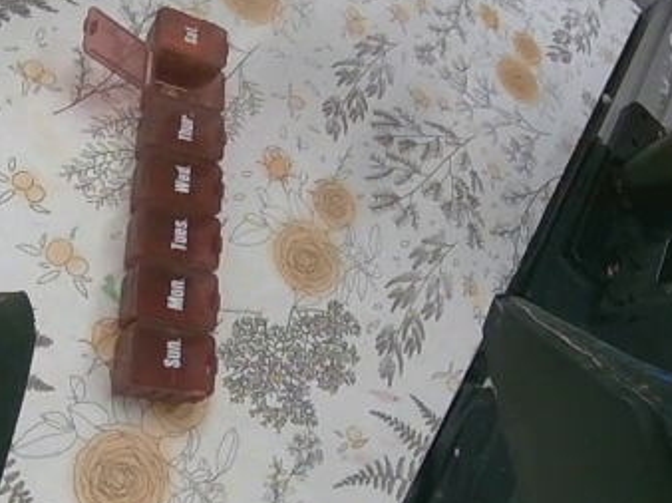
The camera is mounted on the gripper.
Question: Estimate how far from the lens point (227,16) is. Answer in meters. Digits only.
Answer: 0.441

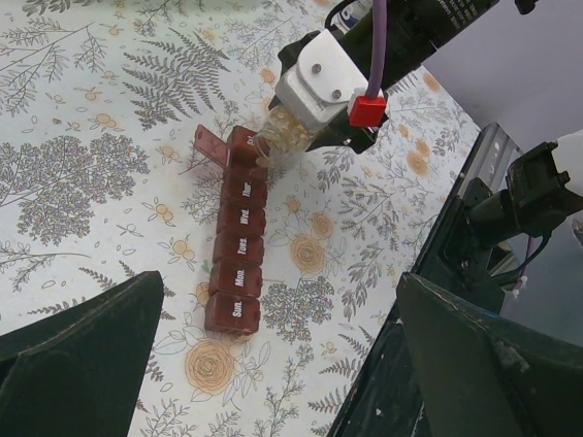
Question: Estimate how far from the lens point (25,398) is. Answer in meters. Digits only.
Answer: 0.069

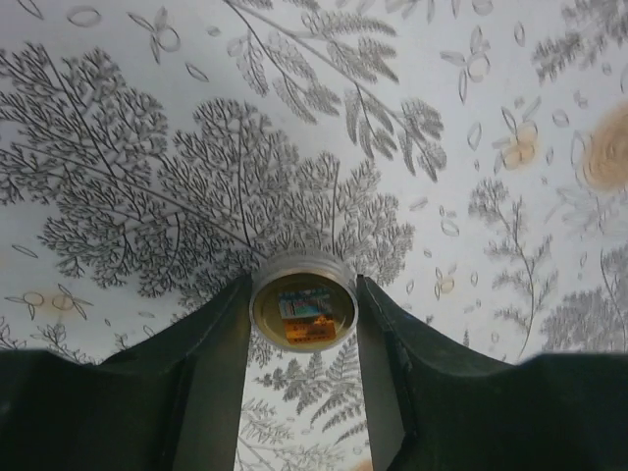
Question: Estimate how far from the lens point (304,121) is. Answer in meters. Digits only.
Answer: 0.123

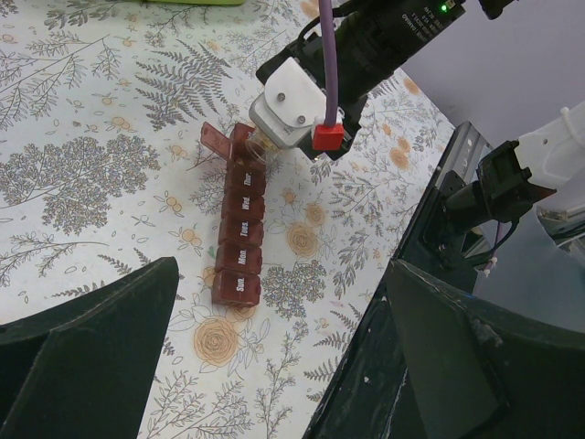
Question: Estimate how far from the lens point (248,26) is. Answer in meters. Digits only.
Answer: 0.510

